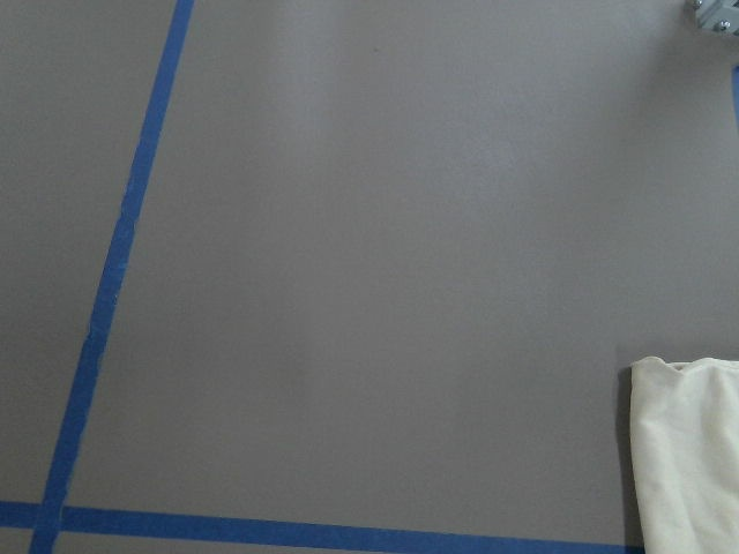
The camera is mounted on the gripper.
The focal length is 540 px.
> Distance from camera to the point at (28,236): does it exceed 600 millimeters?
No
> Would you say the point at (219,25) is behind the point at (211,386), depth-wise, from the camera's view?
Yes
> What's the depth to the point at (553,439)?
281 millimeters
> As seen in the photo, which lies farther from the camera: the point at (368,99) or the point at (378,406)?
The point at (368,99)
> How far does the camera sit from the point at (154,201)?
277 millimeters
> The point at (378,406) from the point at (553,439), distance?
95 millimeters
